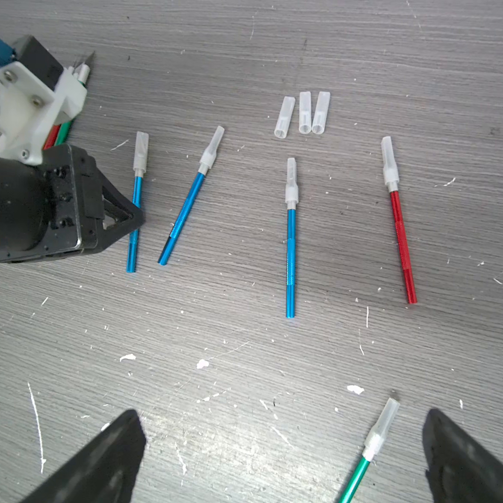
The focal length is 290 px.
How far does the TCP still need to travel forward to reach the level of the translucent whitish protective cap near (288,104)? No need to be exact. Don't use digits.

twenty-seven centimetres

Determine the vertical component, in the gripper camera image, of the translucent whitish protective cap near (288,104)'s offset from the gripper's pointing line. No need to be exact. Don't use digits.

nine centimetres up

